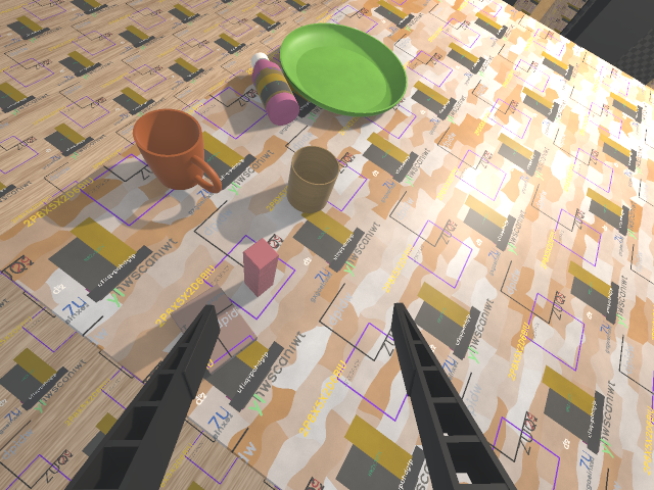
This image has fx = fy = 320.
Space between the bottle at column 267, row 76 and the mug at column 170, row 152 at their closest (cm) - 12.1 cm
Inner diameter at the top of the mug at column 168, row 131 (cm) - 6.9 cm
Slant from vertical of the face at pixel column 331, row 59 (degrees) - 90°
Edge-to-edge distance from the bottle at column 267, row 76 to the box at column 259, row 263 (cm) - 24.6 cm
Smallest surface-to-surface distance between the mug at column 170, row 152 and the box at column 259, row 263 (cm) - 10.7 cm
